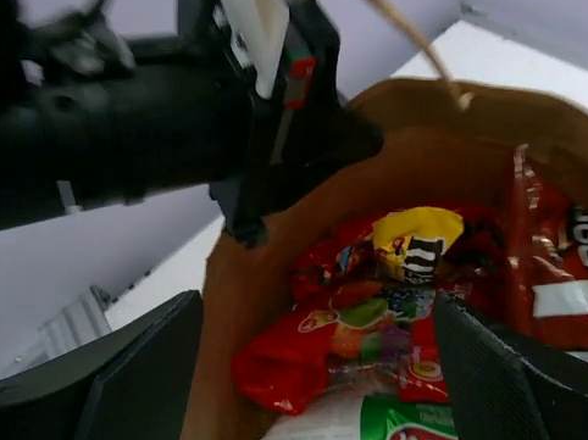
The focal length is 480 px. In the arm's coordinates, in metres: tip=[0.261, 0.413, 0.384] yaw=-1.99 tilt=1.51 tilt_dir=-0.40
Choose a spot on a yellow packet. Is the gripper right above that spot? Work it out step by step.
Yellow packet: at (412, 238)
Going straight down, the gripper lands at: (405, 423)
Offset right in the image ≈ 0.021 m
Offset up in the image ≈ 0.099 m
Image right, in the arm's axes = (cos(yaw), sin(yaw)) = (cos(-1.99), sin(-1.99)) = (-0.407, -0.913)
Image up, in the arm's axes = (-sin(yaw), cos(yaw)) = (0.913, -0.407)
Move = offset right × image right + offset up × image up = 0.021 × (-0.407, -0.913) + 0.099 × (0.913, -0.407) = (0.082, -0.059) m
New position = tip + move = (0.261, 0.413) + (0.082, -0.059) = (0.343, 0.354) m
Length of the move = √(0.082² + (-0.059)²) = 0.101 m
Lined up (within 0.02 m)? 0.101 ≥ 0.02, so no
